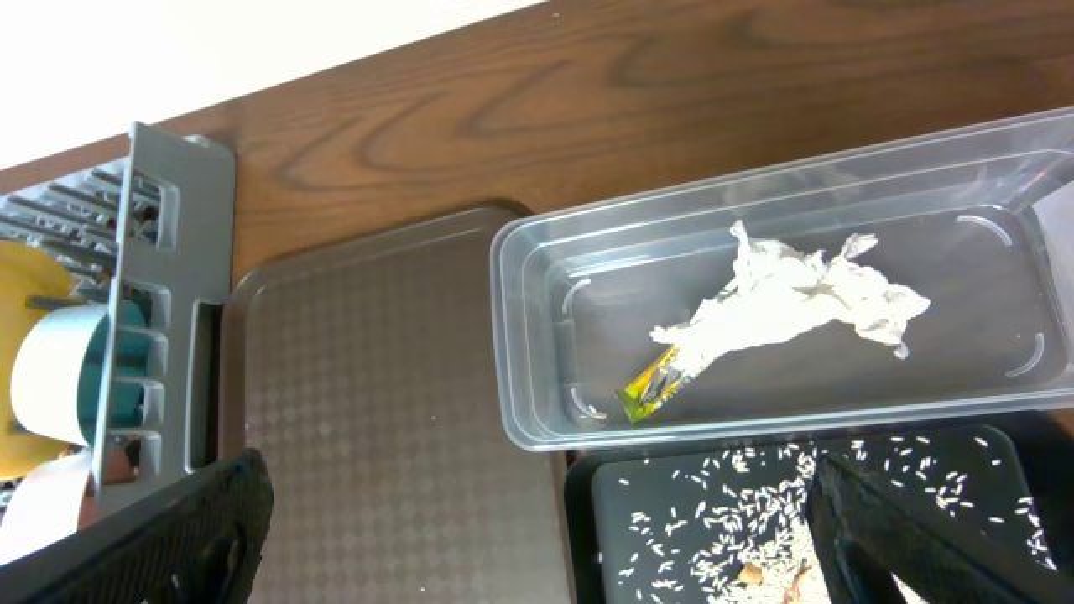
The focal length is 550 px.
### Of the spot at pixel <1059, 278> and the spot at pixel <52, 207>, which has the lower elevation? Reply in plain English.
The spot at pixel <1059, 278> is lower.

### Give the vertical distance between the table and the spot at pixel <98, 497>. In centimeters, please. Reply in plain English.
It's 10 centimeters up.

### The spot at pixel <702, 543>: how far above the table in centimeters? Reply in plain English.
Its height is 0 centimeters.

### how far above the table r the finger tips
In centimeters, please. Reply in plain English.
The drop is 29 centimeters.

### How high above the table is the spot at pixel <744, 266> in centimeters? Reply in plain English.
It's 6 centimeters up.

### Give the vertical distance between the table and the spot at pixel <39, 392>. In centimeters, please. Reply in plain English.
It's 12 centimeters up.

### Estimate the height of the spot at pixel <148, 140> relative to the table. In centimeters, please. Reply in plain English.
It's 9 centimeters up.

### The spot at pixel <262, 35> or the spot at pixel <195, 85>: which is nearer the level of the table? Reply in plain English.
It's the spot at pixel <195, 85>.

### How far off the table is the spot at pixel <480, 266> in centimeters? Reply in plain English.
Its height is 0 centimeters.

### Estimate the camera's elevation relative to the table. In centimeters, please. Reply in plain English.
The camera is at 39 centimeters.

